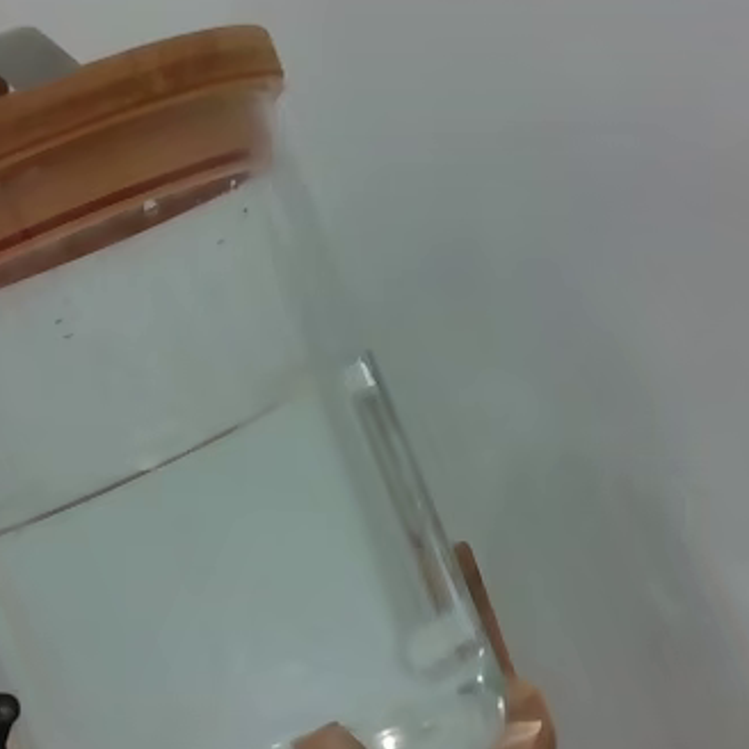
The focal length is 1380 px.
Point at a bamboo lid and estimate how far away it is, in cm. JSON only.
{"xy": [142, 94], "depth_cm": 36.6}
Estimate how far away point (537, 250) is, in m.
0.513
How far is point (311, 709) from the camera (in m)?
0.395
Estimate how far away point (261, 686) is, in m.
0.394
